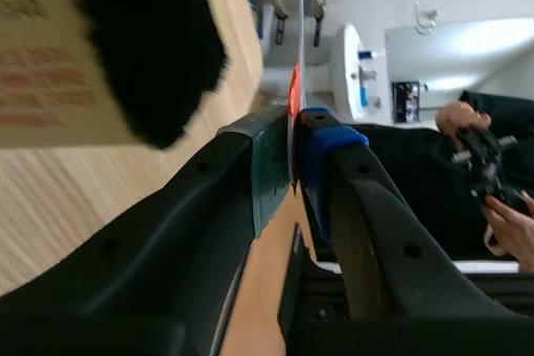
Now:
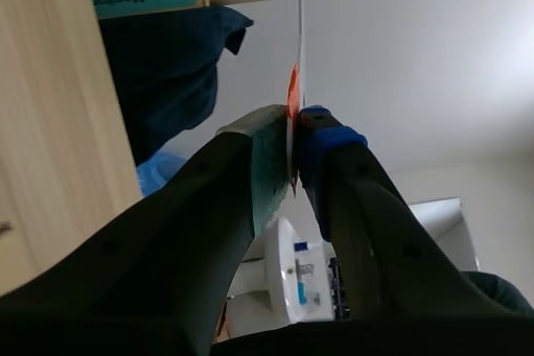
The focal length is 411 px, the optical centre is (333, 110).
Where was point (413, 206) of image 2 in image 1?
[483, 24]
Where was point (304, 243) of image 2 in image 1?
[368, 52]
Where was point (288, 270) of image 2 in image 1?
[352, 75]
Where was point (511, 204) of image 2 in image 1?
out of view
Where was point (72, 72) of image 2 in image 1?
out of view
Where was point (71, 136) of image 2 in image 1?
out of view
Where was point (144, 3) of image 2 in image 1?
out of view
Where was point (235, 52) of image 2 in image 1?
out of view
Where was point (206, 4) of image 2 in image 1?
out of view
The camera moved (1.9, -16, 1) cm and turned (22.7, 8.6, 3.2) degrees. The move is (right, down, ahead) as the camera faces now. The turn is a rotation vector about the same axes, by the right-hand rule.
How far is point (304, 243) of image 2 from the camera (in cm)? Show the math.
Same point in image 1: (368, 52)
Lens distortion: small
Without the rotation = (368, 52) rotated by (-22.7, -8.6, -3.2) degrees = (307, 218)
Shift in y = 218 - 243 = -25 px
Pixels from centre = 218 - 110 = 108 px
Depth = (focal length * move down - pixels from centre * move ahead) / shift = (411 * (-16) - 108 * 1) / (-25) = (-6576 - 108) / (-25) = -6684 / (-25) = 267.4 cm
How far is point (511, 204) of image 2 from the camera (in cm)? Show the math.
Same point in image 1: out of view, so can't triangulate
Depth ~ 271.9 cm
